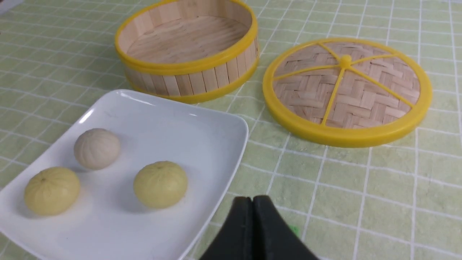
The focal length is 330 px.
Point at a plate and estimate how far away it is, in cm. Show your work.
Pixel: (169, 130)
Opposite edges: (18, 174), (234, 174)
Apparent span = 234 - 18 = 216 px
Actual span ≈ 26.2 cm
Depth = focal length * actual span / apparent span = 330 * 26.2 / 216 = 40.0 cm
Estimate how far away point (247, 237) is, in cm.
8.6
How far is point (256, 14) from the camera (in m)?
0.656
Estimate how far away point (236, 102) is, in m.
0.470
